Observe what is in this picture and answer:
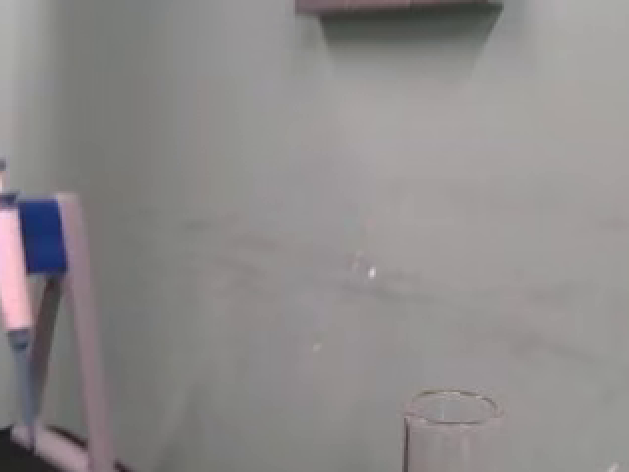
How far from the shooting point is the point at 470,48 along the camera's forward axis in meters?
0.81

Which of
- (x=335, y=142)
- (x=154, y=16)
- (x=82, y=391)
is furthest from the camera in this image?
(x=154, y=16)

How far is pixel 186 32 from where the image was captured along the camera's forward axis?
3.785ft

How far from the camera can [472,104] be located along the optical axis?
81.1cm

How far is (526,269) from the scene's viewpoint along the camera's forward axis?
30.43 inches

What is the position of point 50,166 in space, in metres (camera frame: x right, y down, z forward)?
(-0.468, -0.122, 1.465)

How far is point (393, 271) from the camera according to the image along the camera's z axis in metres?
0.90

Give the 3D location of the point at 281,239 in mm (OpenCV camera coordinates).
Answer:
(-41, 6, 1034)

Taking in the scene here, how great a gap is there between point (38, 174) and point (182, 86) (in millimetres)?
474

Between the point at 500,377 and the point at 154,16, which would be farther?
the point at 154,16

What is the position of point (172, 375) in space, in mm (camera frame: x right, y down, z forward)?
(-221, 220, 1242)

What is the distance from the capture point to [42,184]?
1.50m

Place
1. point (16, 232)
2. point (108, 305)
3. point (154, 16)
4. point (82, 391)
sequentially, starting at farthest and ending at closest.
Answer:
point (108, 305) > point (154, 16) > point (82, 391) > point (16, 232)

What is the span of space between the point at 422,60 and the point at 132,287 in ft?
2.19

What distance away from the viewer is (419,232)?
0.87 metres

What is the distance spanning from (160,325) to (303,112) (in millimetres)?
456

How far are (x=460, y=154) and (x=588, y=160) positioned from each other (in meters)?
0.15

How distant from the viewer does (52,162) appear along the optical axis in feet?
4.80

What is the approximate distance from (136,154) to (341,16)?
0.47m

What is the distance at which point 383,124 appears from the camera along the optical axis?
90.0 cm

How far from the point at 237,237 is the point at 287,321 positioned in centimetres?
14.3

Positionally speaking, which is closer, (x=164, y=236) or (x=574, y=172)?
(x=574, y=172)
